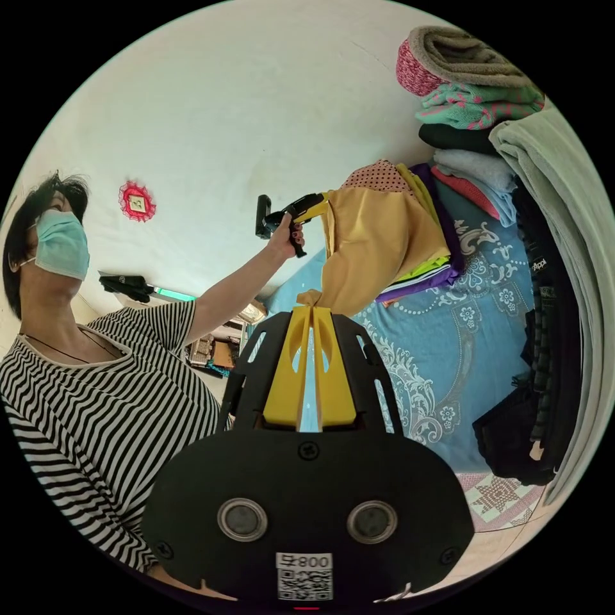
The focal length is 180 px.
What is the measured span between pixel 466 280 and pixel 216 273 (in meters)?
1.39

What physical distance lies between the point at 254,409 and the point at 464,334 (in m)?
0.52

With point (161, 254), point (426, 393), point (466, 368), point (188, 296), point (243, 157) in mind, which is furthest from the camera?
point (188, 296)

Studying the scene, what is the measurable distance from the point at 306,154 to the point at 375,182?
0.923ft

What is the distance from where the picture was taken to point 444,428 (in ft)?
1.07

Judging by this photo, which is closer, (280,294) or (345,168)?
(345,168)

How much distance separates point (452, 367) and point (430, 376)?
6.8 cm

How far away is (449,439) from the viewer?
0.991ft

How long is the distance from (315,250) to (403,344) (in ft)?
2.47

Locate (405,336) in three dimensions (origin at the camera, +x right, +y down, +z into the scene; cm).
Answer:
(29.8, 7.3, 50.4)

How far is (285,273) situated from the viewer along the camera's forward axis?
4.102 ft

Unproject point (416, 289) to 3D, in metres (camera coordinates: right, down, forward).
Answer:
(0.314, -0.068, 0.467)

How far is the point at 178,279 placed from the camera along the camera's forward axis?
1229 millimetres

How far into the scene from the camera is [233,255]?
3.372 feet

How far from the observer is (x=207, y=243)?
0.91 m

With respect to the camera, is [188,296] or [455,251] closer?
[455,251]

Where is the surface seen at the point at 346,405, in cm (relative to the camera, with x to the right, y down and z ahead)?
(1.5, 3.6, 6.4)

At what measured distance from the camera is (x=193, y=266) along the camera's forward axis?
1.10 meters

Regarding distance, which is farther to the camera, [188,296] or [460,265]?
[188,296]

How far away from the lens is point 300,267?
1162mm

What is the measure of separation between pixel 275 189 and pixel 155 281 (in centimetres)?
135.4

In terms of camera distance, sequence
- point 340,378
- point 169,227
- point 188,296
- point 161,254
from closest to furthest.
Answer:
point 340,378, point 169,227, point 161,254, point 188,296

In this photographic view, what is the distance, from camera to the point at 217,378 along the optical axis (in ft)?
10.55
